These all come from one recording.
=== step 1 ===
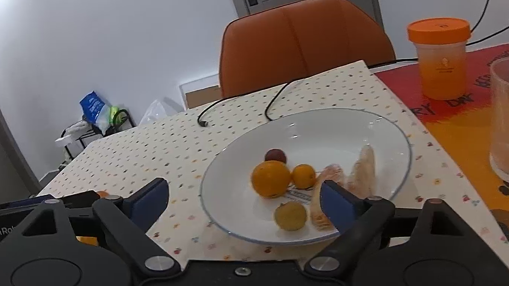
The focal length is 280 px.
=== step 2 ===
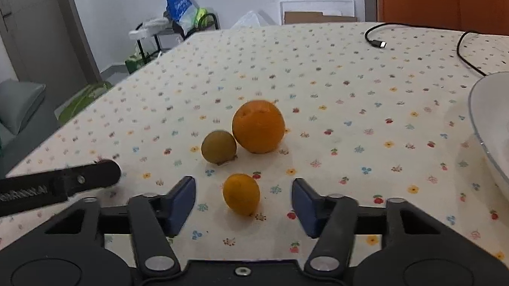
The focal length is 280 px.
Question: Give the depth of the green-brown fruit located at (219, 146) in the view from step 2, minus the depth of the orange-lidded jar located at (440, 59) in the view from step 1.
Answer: -9.5 cm

